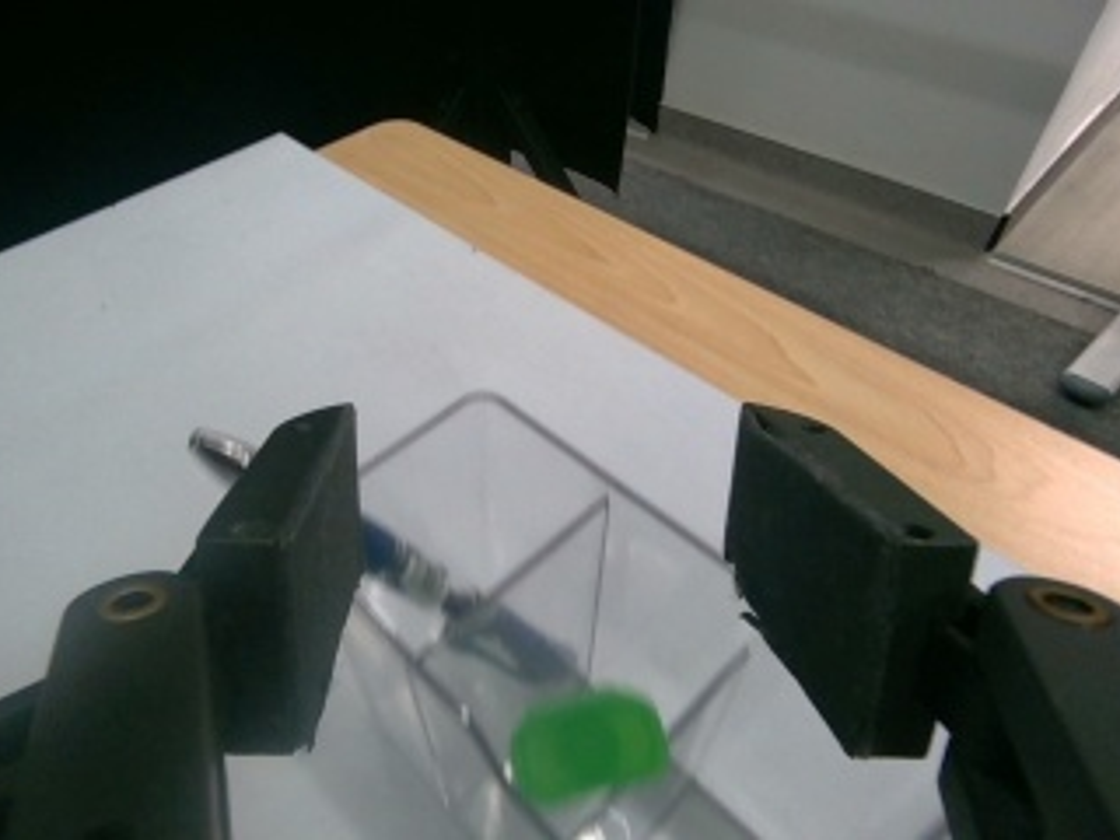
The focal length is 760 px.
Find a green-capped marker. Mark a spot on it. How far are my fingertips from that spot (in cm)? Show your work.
Where the fingertips would meet: pixel (538, 463), depth ≈ 11.2 cm
Green-capped marker: pixel (589, 743), depth ≈ 11.5 cm
Forward = object depth - fingertip depth = 11.5 - 11.2 = 0.3 cm
Right of the fingertips ≈ 0.8 cm
Down from the fingertips ≈ 4.3 cm
Total distance = √(forward² + right² + down²) = √(0.3² + 0.8² + 4.3²) = 4.4 cm
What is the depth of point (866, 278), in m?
1.37
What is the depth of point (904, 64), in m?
1.34
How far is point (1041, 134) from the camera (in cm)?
125.6
